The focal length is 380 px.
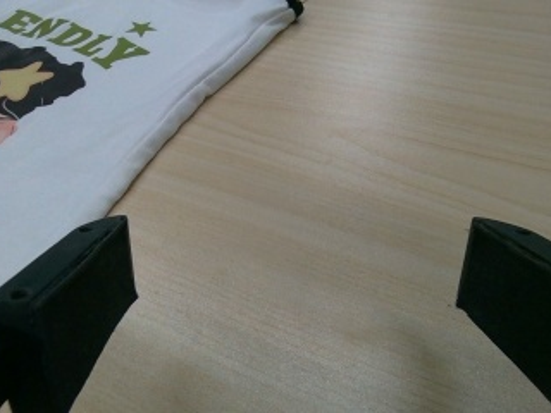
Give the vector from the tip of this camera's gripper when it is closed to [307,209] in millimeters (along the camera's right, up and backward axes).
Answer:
(8, 6, -36)

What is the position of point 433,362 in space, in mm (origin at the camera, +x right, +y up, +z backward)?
(47, -46, -113)

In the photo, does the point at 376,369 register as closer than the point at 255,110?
Yes

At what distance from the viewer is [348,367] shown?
4.40 inches

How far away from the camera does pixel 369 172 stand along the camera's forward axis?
0.524 ft

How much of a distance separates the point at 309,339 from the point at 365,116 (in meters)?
0.113

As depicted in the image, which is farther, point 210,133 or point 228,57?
point 228,57

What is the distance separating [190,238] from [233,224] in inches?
0.67

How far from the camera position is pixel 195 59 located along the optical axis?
8.38 inches

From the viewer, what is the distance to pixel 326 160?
0.164 m

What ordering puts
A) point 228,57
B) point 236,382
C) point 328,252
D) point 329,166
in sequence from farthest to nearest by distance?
point 228,57, point 329,166, point 328,252, point 236,382

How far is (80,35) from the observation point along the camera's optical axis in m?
0.236

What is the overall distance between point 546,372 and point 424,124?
13.0 cm

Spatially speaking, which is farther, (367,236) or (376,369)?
(367,236)

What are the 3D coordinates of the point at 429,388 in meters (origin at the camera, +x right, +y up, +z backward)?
(0.044, -0.052, -0.108)

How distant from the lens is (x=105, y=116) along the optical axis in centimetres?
18.1

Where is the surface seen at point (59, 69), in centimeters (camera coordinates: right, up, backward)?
(-12.5, 8.0, -21.1)

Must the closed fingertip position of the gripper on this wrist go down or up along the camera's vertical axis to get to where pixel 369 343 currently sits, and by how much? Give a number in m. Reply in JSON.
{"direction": "down", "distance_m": 0.036}

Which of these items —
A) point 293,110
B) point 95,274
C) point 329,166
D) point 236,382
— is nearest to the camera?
point 95,274

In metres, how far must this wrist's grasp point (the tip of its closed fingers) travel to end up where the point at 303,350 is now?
0.038

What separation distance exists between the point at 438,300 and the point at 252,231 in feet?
0.223

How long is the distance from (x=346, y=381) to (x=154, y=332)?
0.200 ft

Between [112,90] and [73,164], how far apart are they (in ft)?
0.184

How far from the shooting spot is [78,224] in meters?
0.141

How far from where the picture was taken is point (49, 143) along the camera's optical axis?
0.558 ft

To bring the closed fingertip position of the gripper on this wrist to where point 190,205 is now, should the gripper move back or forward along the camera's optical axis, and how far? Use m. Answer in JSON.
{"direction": "forward", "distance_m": 0.037}

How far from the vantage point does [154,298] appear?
125 millimetres
